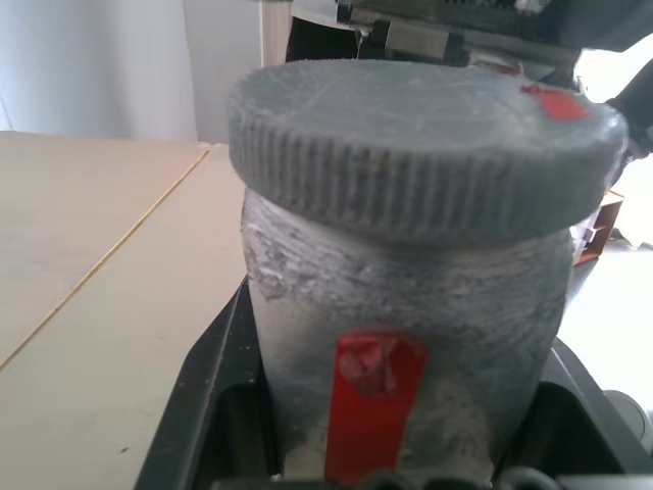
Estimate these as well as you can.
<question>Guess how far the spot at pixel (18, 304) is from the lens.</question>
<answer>12.6 in from the camera.</answer>
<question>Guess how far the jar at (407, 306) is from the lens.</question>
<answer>2.3 in from the camera.</answer>
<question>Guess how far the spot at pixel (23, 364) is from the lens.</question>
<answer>10.6 in from the camera.</answer>
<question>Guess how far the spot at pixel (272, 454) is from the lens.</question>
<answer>2.6 in from the camera.</answer>
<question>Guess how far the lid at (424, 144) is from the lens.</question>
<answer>1.9 in from the camera.</answer>
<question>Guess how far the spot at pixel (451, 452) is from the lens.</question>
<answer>2.4 in from the camera.</answer>
